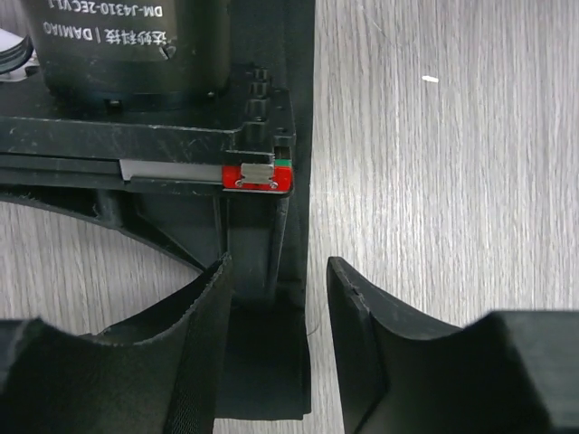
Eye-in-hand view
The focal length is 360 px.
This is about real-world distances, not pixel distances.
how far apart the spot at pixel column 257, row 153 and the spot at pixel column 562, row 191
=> 7.5 inches
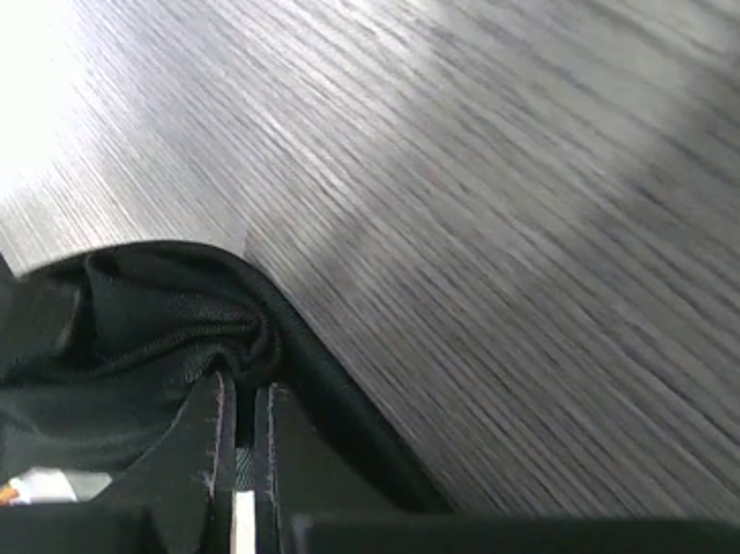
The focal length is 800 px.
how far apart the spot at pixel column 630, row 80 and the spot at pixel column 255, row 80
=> 2.6 inches
